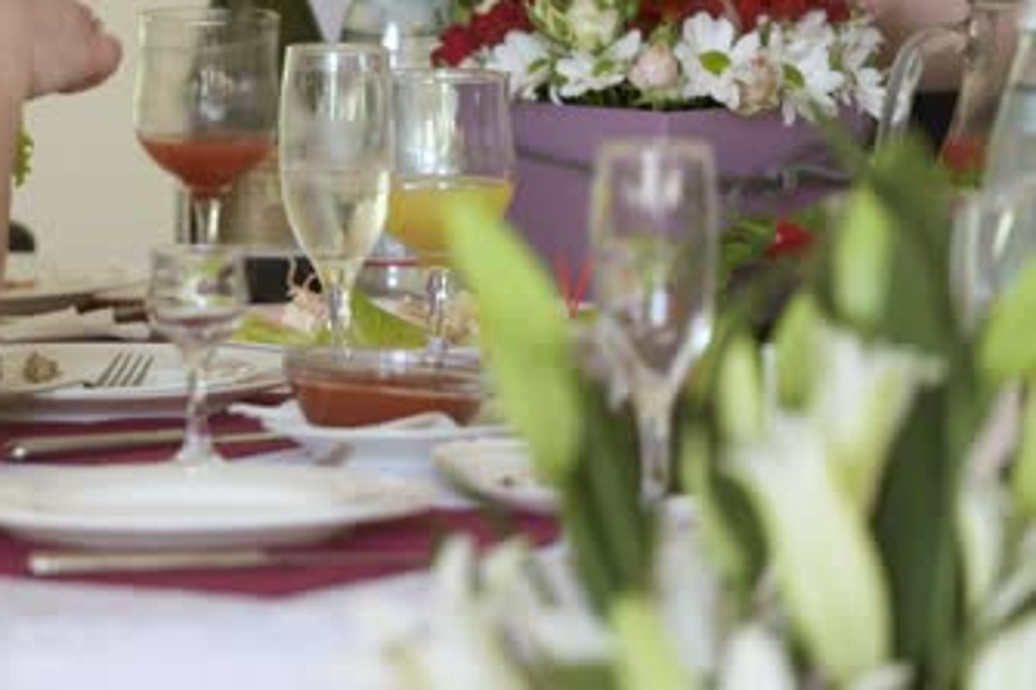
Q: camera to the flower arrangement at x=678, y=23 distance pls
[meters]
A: 2.708 meters
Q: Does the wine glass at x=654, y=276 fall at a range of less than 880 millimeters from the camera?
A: No
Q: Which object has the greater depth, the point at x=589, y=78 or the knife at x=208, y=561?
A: The point at x=589, y=78
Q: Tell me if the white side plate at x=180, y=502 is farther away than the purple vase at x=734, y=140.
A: No
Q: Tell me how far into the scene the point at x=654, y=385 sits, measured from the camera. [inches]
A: 67.9 inches
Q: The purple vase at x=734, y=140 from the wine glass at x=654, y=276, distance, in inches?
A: 43.1 inches
